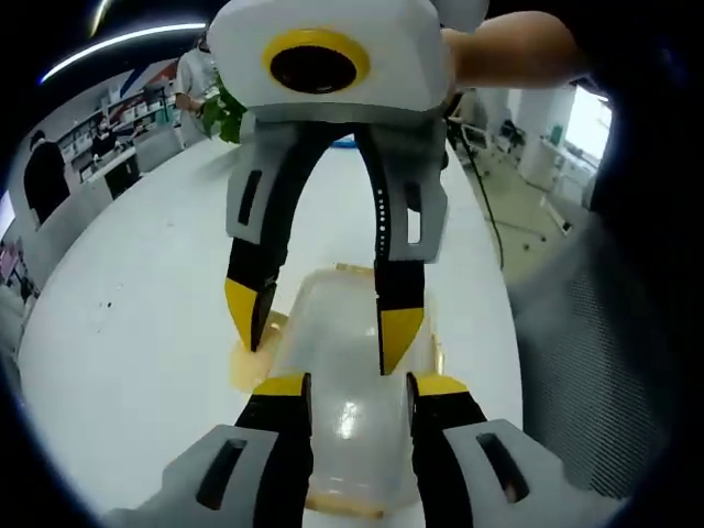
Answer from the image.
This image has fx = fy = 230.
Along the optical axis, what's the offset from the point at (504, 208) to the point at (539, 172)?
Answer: about 0.40 m
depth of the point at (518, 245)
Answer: about 1.72 m
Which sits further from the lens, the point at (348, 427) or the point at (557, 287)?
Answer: the point at (557, 287)
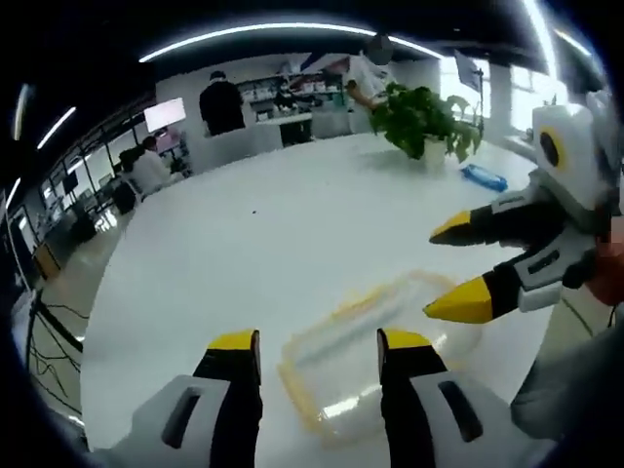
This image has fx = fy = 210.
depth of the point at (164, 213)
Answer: about 0.57 m
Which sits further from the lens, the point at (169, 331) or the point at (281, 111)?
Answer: the point at (281, 111)
